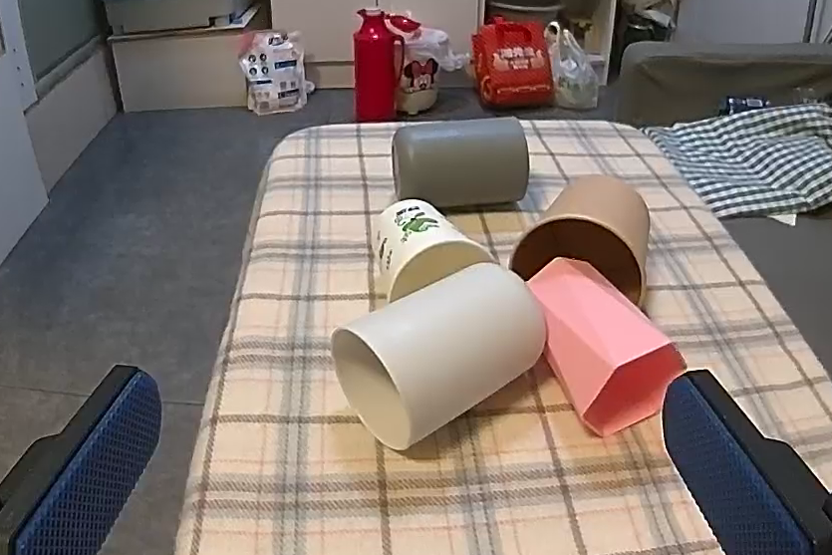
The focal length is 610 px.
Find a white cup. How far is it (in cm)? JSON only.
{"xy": [413, 364], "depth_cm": 28.3}
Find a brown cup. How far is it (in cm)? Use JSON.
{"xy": [595, 220], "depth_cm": 34.3}
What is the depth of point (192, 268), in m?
1.267
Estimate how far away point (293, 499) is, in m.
0.280
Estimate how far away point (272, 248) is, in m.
0.463
